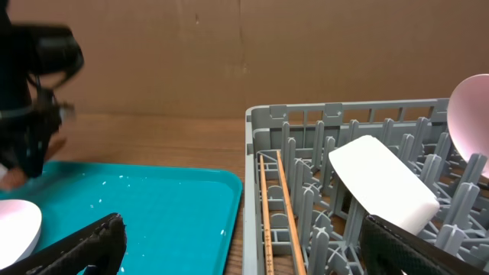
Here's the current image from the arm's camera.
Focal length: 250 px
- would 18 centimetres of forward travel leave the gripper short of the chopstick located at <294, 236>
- No.
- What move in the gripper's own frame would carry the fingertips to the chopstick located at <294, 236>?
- 2.1 inches right, 5.2 inches down and 4.8 inches forward.
